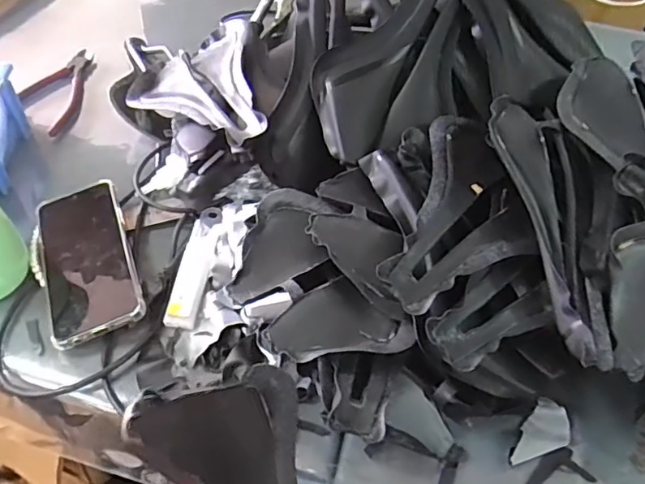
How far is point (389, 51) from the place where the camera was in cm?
52.3

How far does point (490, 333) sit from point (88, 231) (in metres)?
0.368

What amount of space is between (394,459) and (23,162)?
20.51 inches

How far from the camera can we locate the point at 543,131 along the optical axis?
488 millimetres

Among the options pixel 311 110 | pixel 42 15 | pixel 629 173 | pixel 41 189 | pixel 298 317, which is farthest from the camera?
pixel 42 15

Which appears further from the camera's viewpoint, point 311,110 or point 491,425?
point 311,110

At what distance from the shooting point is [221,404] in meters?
0.260

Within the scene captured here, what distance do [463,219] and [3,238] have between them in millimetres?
395

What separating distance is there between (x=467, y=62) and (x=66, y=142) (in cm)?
46.9

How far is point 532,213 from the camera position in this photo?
427mm

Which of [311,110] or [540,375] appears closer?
[540,375]

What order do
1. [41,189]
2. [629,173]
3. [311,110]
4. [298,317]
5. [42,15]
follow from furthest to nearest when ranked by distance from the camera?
1. [42,15]
2. [41,189]
3. [311,110]
4. [629,173]
5. [298,317]

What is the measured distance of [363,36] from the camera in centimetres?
52.3

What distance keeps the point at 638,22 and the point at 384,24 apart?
234.2cm

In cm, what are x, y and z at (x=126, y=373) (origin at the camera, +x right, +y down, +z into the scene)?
(-16.1, 10.8, 45.2)

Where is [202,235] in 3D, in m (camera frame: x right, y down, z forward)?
(-0.115, -0.006, 0.524)

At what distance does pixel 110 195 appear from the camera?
53.8cm

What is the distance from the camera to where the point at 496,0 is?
1.704 feet

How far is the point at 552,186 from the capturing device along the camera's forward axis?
45.2 cm

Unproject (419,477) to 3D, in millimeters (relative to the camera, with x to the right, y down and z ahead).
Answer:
(74, 179, 419)

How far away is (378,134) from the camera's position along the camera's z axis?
1.692 feet

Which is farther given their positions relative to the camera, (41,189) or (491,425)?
(41,189)

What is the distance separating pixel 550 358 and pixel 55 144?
0.583 meters
